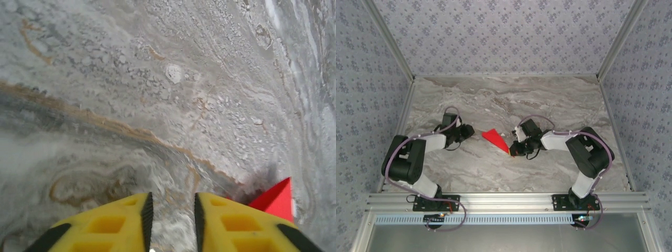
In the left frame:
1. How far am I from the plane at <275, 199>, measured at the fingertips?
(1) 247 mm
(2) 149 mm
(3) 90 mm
3
